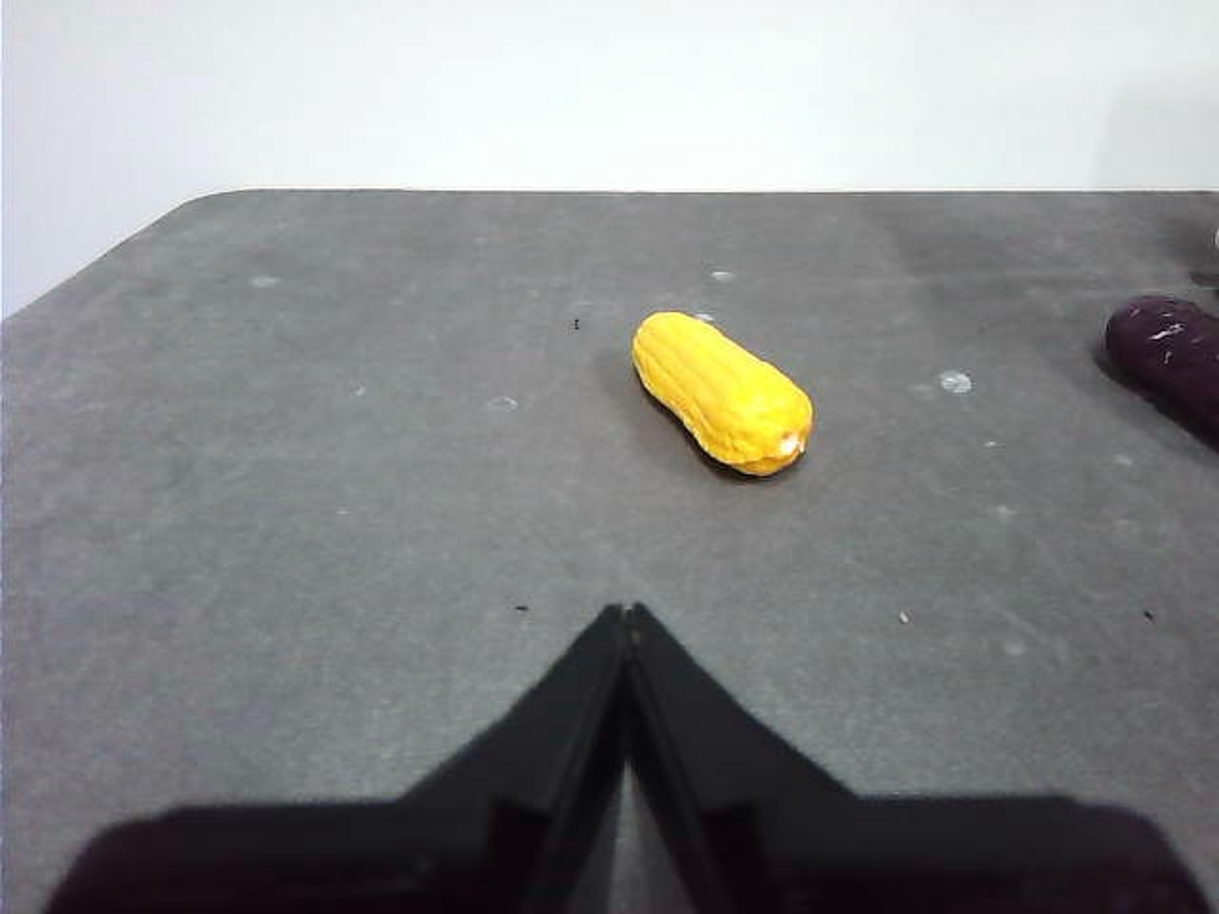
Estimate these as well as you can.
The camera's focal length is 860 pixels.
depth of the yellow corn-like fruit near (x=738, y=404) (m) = 0.361
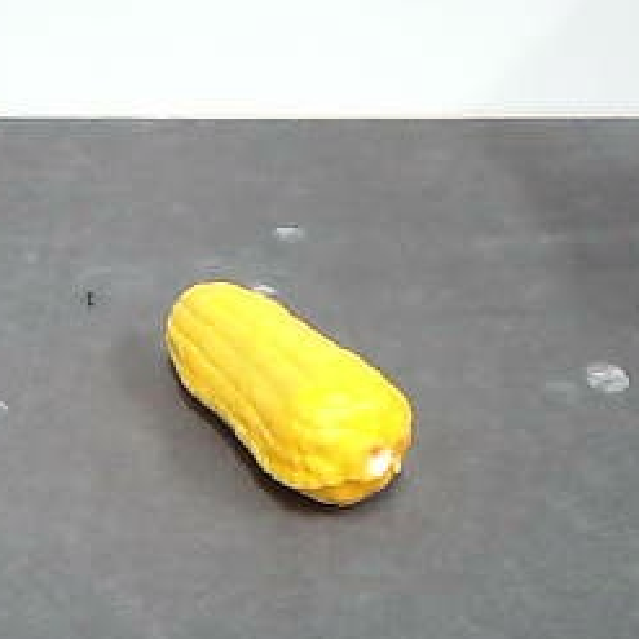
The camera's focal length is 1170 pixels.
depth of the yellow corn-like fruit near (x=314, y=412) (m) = 0.357
